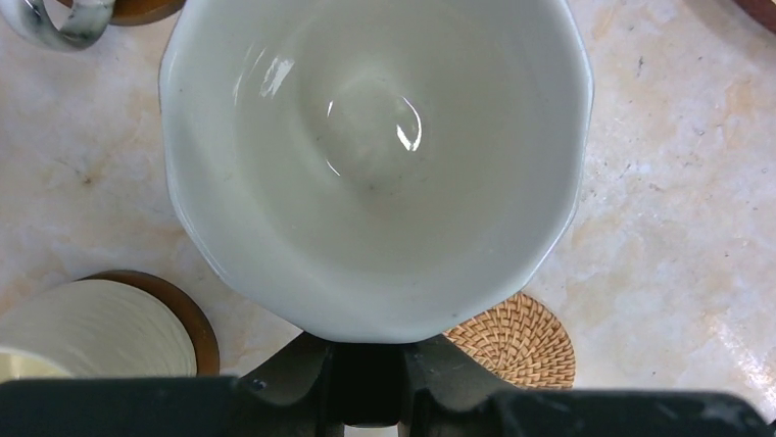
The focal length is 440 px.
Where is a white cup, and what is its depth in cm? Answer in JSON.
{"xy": [306, 89], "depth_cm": 11.4}
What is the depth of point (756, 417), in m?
0.03
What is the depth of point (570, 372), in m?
0.27
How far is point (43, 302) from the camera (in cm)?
20.7
